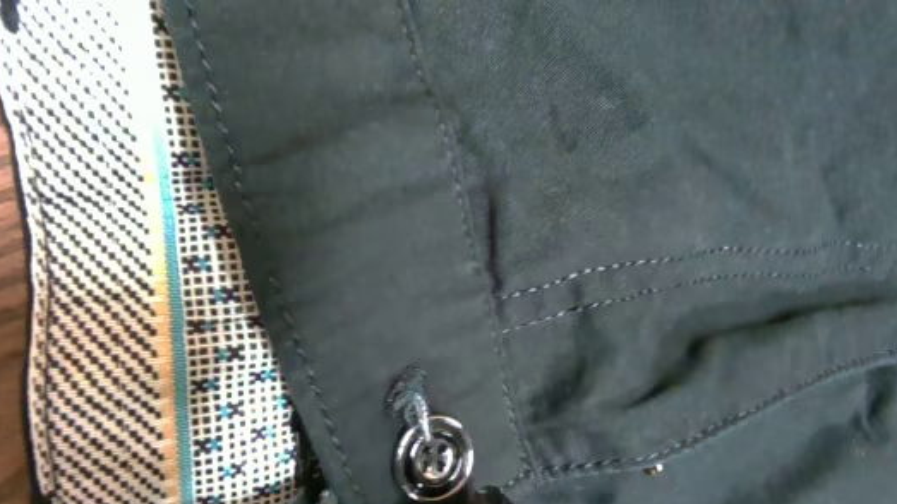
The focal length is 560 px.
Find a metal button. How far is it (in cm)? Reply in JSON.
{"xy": [434, 453], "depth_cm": 9.9}
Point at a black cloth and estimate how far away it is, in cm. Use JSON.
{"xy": [590, 204], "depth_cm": 12.1}
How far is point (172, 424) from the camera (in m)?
0.090
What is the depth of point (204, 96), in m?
0.087
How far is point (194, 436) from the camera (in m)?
0.091
